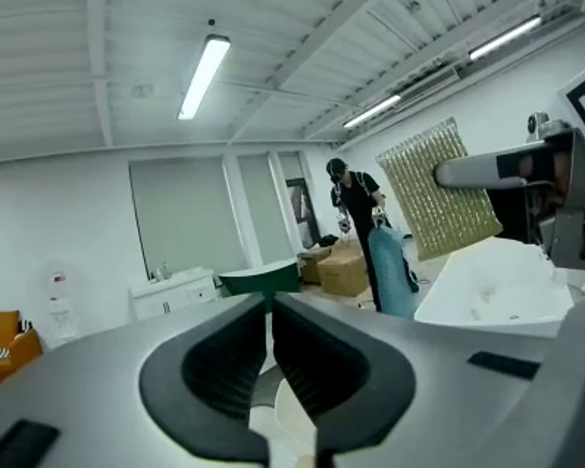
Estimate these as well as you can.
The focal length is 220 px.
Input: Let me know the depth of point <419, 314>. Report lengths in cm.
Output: 116 centimeters
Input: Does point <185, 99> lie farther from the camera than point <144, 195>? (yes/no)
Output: no
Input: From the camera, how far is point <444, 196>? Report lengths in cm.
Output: 19 centimeters
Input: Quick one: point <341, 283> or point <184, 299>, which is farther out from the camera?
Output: point <341, 283>
